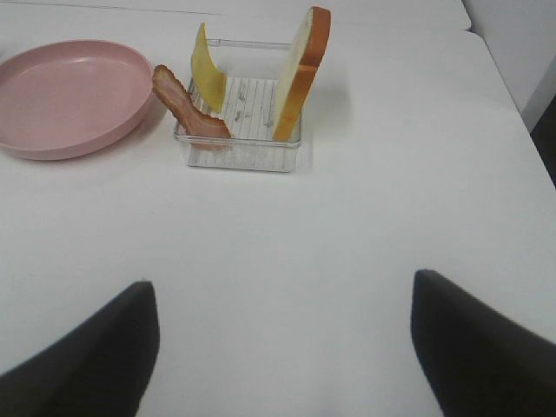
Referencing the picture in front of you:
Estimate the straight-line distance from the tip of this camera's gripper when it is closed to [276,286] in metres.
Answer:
0.270

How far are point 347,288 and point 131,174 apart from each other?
25.7cm

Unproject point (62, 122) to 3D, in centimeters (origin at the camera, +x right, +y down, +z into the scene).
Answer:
(-25.2, -8.2, 51.1)

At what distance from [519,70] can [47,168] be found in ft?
1.876

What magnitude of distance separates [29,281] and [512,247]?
17.41 inches

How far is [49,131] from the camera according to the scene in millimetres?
500

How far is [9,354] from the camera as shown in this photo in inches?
13.51

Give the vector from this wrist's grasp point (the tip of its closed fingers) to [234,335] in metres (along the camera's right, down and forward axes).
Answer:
(-0.037, 0.086, 0.235)

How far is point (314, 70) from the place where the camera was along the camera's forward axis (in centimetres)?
42.8

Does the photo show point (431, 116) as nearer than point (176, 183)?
No

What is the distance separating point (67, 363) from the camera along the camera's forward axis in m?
0.078

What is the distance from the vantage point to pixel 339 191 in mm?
459

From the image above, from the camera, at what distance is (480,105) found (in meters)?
0.556

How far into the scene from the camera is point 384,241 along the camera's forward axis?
419 millimetres

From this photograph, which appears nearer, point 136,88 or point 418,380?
point 418,380

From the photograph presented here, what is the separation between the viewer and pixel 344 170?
0.479 metres

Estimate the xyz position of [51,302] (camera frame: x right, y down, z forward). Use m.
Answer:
(-0.192, 0.094, 0.371)

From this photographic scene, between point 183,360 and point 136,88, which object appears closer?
point 183,360

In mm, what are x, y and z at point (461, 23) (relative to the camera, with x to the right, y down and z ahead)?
(286, -264, 685)

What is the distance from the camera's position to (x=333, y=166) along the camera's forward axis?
0.483 meters

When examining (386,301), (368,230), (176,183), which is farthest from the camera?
(176,183)

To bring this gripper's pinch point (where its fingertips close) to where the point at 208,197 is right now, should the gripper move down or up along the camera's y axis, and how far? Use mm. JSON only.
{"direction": "up", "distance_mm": 26}

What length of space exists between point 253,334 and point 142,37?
476mm

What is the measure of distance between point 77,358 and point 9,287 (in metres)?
0.362

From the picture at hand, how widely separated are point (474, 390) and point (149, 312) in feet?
0.252

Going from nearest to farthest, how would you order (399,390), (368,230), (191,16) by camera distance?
1. (399,390)
2. (368,230)
3. (191,16)

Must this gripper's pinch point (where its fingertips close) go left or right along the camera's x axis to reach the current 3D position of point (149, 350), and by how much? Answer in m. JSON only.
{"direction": "left", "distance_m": 0.033}
